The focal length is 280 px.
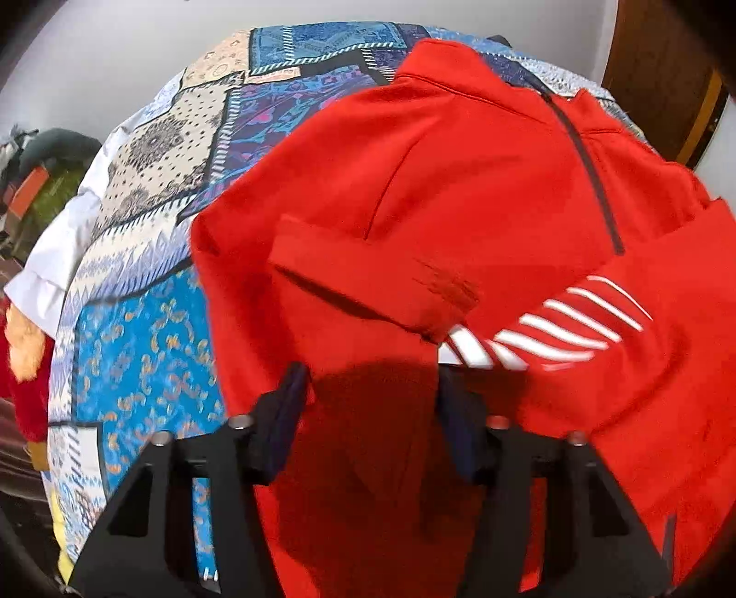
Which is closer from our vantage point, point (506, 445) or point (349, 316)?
point (506, 445)

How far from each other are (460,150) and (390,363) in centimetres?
12.3

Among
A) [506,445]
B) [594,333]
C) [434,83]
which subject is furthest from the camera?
[434,83]

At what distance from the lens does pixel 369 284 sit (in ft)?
0.369

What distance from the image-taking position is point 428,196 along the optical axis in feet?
0.468

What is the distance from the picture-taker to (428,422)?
0.101 m

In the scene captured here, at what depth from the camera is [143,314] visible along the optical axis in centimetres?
18.8

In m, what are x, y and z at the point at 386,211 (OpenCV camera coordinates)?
(0.009, -0.045, 0.146)

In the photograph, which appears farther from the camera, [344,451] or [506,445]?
[344,451]

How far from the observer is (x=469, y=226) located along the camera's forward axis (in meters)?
0.138

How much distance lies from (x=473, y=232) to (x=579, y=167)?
9.9 centimetres

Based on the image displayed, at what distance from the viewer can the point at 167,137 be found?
272mm

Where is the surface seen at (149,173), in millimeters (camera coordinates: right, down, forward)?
(-280, -157, 254)

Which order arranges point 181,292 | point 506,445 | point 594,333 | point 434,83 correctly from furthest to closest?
point 181,292
point 434,83
point 594,333
point 506,445

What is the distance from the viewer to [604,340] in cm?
10.1

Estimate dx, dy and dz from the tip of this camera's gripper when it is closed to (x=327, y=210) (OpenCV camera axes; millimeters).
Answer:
(-23, -83, 22)

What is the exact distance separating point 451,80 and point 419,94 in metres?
0.026

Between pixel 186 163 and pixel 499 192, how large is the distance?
0.323m

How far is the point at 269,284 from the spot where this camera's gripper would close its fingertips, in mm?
74

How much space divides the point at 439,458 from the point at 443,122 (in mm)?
178

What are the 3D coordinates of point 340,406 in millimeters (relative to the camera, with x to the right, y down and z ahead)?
(-12, 45, 110)

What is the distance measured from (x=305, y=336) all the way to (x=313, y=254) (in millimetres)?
37

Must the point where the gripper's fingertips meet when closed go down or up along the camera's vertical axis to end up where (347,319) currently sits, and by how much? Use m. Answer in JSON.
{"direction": "up", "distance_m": 0.025}

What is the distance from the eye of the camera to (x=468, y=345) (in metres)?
0.111

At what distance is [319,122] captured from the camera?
0.156 m

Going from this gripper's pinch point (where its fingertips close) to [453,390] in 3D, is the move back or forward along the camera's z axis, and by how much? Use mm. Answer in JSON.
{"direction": "back", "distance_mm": 38}
